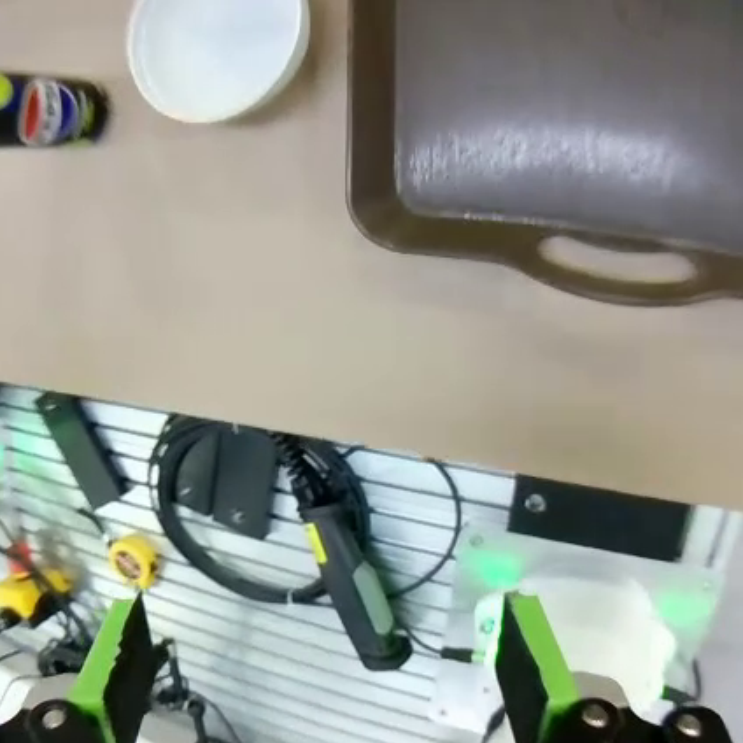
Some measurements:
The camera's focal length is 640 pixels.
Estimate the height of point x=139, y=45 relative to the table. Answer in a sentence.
It's 4cm up.
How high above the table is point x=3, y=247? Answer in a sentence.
It's 0cm up.
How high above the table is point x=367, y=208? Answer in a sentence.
It's 2cm up.
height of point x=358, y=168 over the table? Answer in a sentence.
It's 2cm up.
